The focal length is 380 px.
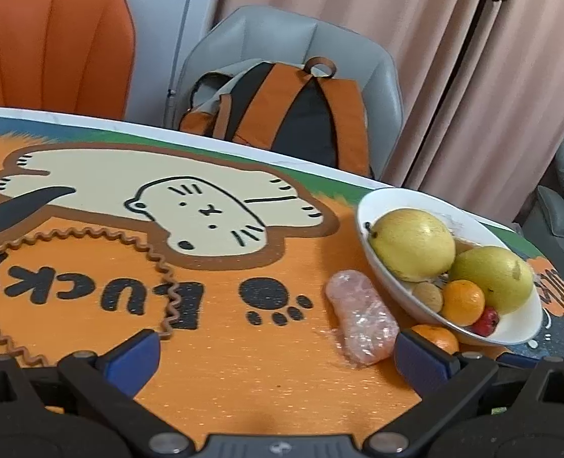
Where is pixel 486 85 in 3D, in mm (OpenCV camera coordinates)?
(895, -637, 1383)

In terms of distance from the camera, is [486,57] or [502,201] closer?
[486,57]

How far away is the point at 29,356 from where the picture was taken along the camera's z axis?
0.165 metres

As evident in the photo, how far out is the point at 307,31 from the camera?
0.770 metres

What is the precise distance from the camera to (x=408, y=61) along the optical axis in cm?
137.5

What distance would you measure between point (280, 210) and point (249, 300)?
123 millimetres

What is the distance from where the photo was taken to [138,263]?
25.1cm

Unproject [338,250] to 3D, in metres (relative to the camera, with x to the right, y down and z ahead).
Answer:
(0.050, 0.019, 0.333)

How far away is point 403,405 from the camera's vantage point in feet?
0.710

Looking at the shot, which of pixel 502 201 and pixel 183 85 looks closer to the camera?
pixel 183 85

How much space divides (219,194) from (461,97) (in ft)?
4.766

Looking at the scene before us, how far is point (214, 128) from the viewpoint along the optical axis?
0.632 metres

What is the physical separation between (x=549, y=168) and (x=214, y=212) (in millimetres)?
2187

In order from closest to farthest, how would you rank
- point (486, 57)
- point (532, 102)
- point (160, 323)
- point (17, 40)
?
point (160, 323)
point (17, 40)
point (486, 57)
point (532, 102)

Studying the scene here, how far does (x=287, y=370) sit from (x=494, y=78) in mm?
1657

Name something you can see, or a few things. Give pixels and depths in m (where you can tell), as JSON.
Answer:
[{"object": "coiled brown cord", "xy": [89, 233]}, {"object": "orange chair", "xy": [46, 44], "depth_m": 0.703}, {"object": "pink wrapped fruit", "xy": [361, 316], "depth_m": 0.246}, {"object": "backpack", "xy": [283, 109], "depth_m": 0.662}, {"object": "loose orange", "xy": [434, 339]}, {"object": "orange cat-print mat", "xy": [233, 377], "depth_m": 0.203}]

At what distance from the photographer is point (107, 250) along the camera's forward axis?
0.823 ft

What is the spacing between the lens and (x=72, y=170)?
315 mm
